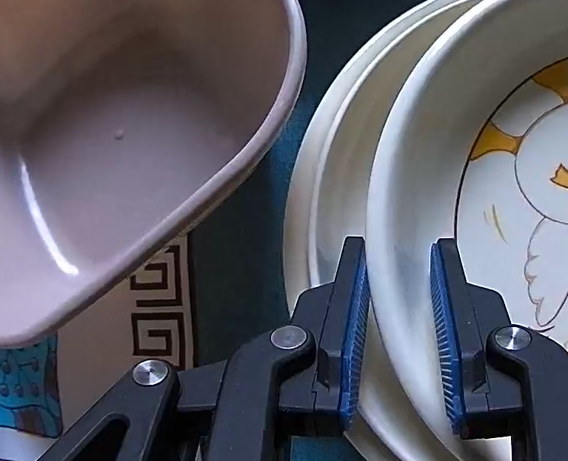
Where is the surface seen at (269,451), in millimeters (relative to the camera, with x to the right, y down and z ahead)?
(-4, 31, 60)

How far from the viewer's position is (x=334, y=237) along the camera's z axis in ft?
0.381

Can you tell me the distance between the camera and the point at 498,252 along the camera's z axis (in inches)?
4.52

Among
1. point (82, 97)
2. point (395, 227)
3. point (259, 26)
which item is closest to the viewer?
point (395, 227)

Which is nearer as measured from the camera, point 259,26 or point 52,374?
point 259,26

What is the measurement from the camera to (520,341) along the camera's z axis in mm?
71

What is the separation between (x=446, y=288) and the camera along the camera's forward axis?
9.0cm

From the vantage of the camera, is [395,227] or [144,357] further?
[144,357]

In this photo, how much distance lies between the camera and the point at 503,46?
4.42 inches

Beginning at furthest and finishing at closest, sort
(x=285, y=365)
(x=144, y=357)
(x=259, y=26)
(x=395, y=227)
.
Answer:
1. (x=144, y=357)
2. (x=259, y=26)
3. (x=395, y=227)
4. (x=285, y=365)

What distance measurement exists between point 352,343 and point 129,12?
6.75 inches

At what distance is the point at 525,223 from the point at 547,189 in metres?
0.013

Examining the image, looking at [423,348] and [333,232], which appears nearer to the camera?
[423,348]

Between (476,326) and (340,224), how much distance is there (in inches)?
1.91

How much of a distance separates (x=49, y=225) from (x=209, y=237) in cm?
7.0

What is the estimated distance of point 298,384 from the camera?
2.98 inches

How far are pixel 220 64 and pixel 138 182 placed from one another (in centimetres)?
5.4

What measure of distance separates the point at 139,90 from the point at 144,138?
22 millimetres

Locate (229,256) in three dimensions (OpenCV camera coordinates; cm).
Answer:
(-1.9, 0.9, 15.6)

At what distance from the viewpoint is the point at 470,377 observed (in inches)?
2.74

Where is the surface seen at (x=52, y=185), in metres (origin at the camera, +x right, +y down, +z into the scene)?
(-0.098, -0.014, 0.173)

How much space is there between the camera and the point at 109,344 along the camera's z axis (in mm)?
155

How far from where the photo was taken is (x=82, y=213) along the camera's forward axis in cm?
16.8
